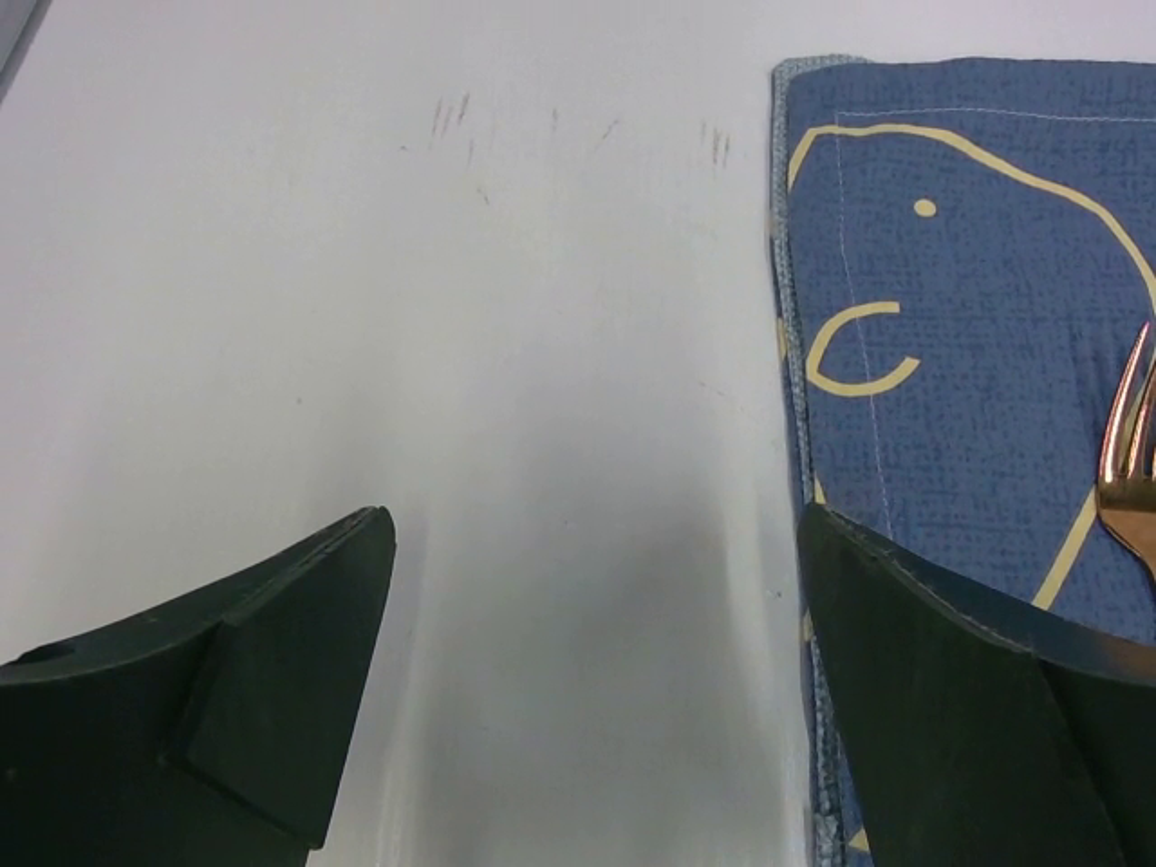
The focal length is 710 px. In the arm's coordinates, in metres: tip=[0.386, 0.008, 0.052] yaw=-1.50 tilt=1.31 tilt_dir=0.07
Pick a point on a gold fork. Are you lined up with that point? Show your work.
Gold fork: at (1126, 486)
Spot straight below the gripper: (595, 566)
Offset right in the picture ≈ 0.138 m
Offset up in the picture ≈ 0.018 m
Picture right, in the arm's axes = (cos(yaw), sin(yaw)) = (cos(-1.50), sin(-1.50)) = (0.071, -0.997)
Picture up, in the arm's axes = (-sin(yaw), cos(yaw)) = (0.997, 0.071)
Move = offset right × picture right + offset up × picture up = 0.138 × (0.071, -0.997) + 0.018 × (0.997, 0.071) = (0.028, -0.136) m
Target = tip + move = (0.386, 0.008) + (0.028, -0.136) = (0.414, -0.128) m
Length of the move = √(0.028² + (-0.136)²) = 0.139 m
Lined up (within 0.02 m)? 0.139 ≥ 0.02, so no
